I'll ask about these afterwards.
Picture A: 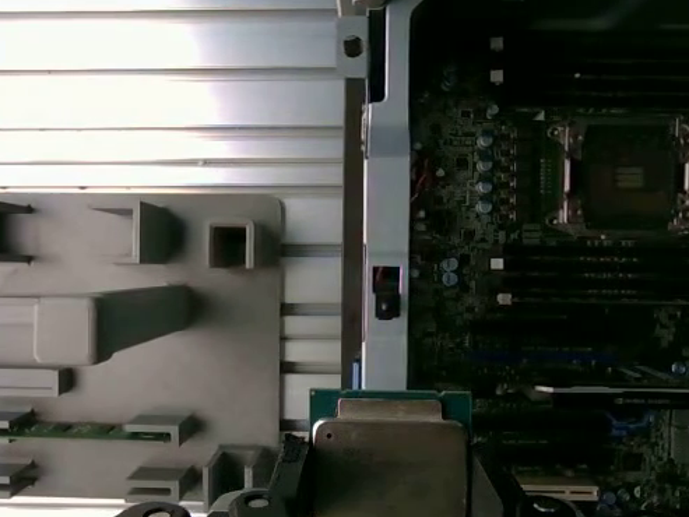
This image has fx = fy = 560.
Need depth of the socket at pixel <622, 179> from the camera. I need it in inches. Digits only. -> 13.6
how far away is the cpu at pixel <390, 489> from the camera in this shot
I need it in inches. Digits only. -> 5.8
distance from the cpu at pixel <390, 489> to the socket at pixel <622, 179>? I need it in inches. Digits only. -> 11.0
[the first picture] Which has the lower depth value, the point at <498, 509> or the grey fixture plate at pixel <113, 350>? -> point at <498, 509>
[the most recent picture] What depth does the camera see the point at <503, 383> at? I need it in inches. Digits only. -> 11.5
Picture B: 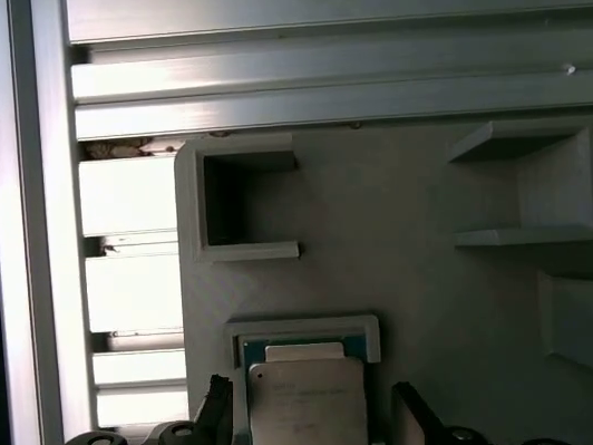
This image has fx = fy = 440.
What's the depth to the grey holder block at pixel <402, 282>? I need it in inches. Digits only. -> 6.8
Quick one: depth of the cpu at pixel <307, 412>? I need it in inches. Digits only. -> 6.2
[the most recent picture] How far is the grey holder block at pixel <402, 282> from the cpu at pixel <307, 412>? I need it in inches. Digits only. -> 2.4
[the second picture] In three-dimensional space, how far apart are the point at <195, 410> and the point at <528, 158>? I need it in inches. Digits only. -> 6.3
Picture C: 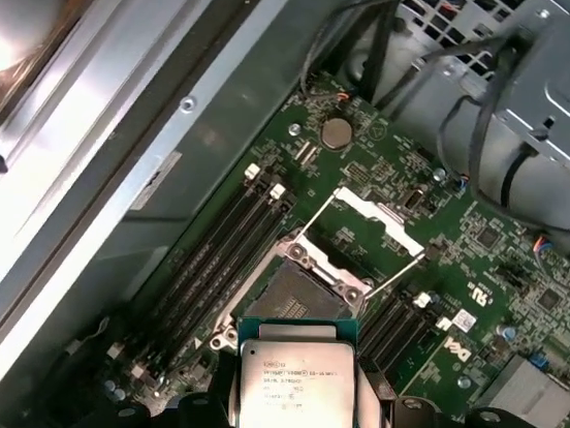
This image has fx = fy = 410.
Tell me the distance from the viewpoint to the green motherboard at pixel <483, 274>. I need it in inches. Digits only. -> 10.9
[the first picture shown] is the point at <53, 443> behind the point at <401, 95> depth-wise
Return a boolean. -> True
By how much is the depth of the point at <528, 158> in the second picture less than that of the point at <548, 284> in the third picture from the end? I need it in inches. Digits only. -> 7.1
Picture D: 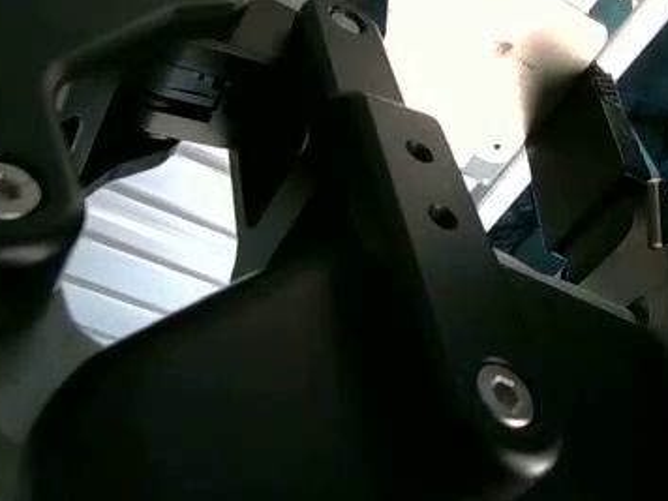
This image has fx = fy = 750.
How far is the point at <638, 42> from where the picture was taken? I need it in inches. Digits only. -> 12.0
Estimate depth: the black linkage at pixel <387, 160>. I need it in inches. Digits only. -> 3.3
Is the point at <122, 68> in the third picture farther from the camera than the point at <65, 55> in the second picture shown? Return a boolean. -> True
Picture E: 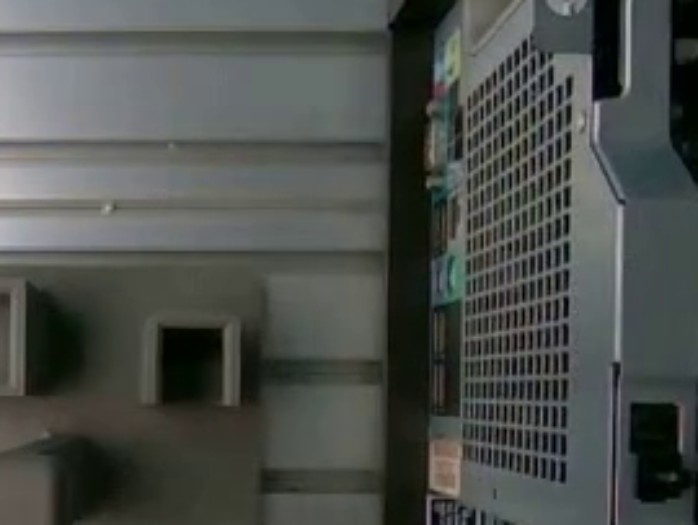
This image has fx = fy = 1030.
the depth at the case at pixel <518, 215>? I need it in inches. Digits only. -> 11.2
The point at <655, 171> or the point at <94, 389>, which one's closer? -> point at <655, 171>
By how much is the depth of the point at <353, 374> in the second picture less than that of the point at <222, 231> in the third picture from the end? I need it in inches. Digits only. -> 4.7
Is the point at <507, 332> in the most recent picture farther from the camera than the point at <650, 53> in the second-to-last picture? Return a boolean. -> False
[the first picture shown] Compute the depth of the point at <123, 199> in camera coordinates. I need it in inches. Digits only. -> 14.8
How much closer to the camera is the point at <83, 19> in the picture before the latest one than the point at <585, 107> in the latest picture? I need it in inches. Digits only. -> 5.9
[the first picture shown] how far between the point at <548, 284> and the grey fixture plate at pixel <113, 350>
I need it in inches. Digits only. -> 10.0
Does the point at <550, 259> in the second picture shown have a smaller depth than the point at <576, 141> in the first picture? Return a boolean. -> True
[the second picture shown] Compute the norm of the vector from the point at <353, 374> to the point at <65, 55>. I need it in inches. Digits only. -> 6.8
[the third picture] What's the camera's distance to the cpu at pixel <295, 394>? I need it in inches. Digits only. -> 5.7
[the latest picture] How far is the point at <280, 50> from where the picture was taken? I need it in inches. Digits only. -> 15.2
